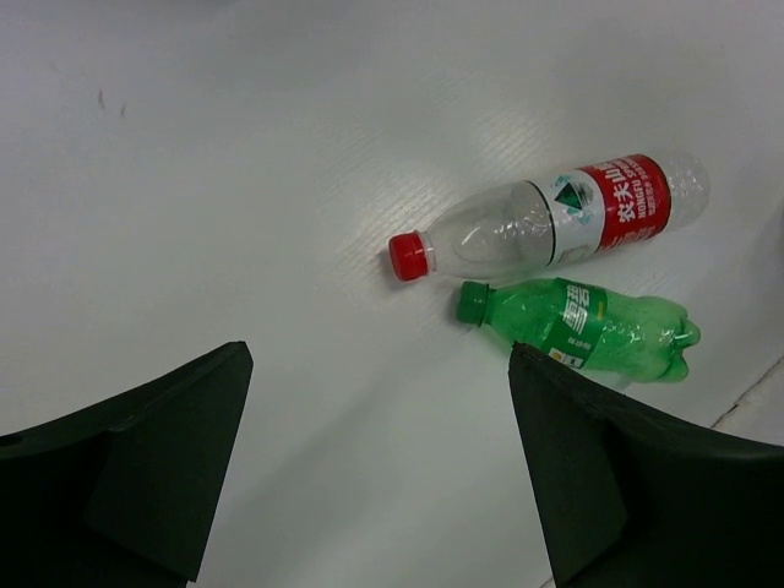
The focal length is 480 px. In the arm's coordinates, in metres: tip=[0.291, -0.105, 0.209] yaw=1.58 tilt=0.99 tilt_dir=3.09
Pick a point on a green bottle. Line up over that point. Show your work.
Green bottle: at (589, 327)
Spot straight below the gripper: (358, 351)
Gap right in the image: about 0.149 m
Gap up in the image: about 0.014 m
Image right, in the arm's axes = (cos(yaw), sin(yaw)) = (cos(1.58), sin(1.58)) = (-0.009, 1.000)
Image up, in the arm's axes = (-sin(yaw), cos(yaw)) = (-1.000, -0.009)
Move = gap right * image right + gap up * image up = 0.149 * (-0.009, 1.000) + 0.014 * (-1.000, -0.009) = (-0.015, 0.149) m
Goal = tip + move = (0.291, -0.105) + (-0.015, 0.149) = (0.276, 0.044) m
Length of the move = sqrt((-0.015)^2 + 0.149^2) = 0.150 m
Already lined up (within 0.02 m)? 0.150 >= 0.02, so no
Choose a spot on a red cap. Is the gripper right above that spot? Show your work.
Red cap: at (407, 248)
Spot straight below the gripper: (358, 351)
Gap right in the image: about 0.031 m
Gap up in the image: about 0.067 m
Image right, in the arm's axes = (cos(yaw), sin(yaw)) = (cos(1.58), sin(1.58)) = (-0.009, 1.000)
Image up, in the arm's axes = (-sin(yaw), cos(yaw)) = (-1.000, -0.009)
Move = gap right * image right + gap up * image up = 0.031 * (-0.009, 1.000) + 0.067 * (-1.000, -0.009) = (-0.067, 0.030) m
Goal = tip + move = (0.291, -0.105) + (-0.067, 0.030) = (0.224, -0.075) m
Length of the move = sqrt((-0.067)^2 + 0.030^2) = 0.073 m
Lined up (within 0.02 m)? 0.073 >= 0.02, so no
